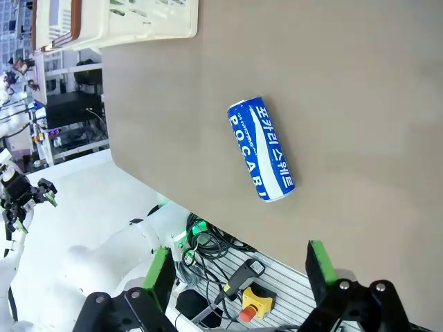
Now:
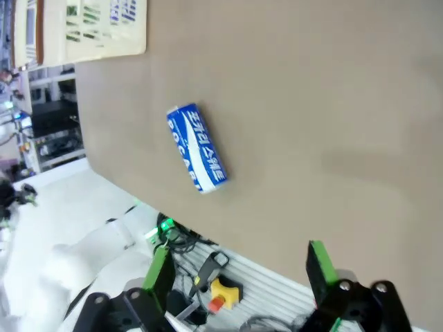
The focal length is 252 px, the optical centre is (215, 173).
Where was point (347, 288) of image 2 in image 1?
on the gripper
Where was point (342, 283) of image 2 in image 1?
on the gripper
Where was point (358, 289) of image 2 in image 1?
on the gripper
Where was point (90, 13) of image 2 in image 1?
out of view
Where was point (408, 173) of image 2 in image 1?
out of view
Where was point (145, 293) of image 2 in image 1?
on the gripper
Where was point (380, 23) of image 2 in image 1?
out of view
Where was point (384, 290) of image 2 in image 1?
on the gripper
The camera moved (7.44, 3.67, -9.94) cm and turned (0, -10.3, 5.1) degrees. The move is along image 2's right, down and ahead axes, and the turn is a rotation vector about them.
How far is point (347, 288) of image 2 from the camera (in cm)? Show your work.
Same point in image 1: it moves with the camera, so can't triangulate
Depth ≈ 8.2 cm
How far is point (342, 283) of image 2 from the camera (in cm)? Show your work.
Same point in image 1: it moves with the camera, so can't triangulate
Depth ≈ 8.4 cm
